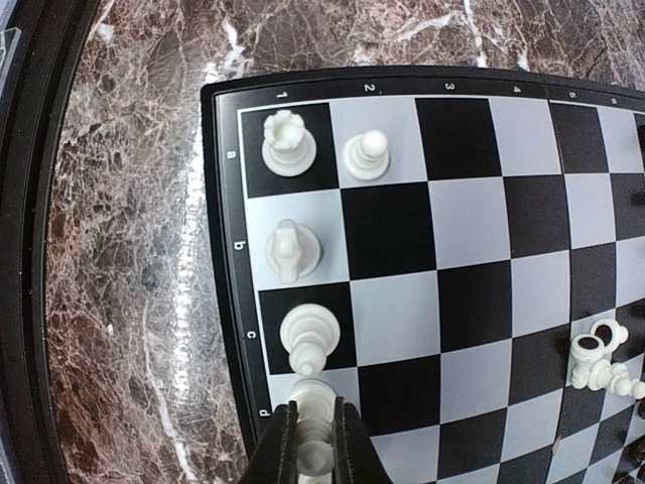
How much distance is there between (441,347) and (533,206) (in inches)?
2.60

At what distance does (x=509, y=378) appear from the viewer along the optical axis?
11.8 centimetres

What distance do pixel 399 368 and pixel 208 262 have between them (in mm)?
84

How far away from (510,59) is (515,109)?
0.129 ft

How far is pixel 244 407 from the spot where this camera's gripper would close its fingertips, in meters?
0.038

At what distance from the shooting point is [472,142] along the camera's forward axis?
11.6cm

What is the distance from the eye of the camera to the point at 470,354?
118 millimetres

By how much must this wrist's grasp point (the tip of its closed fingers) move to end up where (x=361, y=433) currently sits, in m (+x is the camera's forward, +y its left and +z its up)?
(-0.021, -0.011, 0.007)

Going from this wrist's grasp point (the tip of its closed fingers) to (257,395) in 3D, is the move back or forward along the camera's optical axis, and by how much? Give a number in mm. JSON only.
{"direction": "forward", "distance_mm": 25}

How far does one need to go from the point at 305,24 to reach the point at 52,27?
14.3cm

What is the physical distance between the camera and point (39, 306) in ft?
0.440

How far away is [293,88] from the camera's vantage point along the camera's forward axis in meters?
0.116

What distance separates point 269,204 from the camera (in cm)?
11.6

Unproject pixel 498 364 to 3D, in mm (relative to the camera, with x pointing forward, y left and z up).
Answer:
(118, -74, -48)

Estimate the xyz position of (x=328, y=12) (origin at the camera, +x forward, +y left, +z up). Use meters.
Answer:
(0.130, -0.007, 0.102)

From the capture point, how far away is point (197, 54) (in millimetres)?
131

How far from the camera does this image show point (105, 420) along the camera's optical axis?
0.136 meters

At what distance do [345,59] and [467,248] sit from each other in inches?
3.56

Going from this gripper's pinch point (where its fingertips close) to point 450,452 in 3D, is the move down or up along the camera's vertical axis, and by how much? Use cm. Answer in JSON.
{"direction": "down", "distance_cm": 3.6}

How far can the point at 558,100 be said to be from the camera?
0.116m

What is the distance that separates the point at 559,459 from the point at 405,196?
15.8cm

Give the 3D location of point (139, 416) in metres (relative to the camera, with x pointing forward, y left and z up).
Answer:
(0.136, 0.082, -0.083)
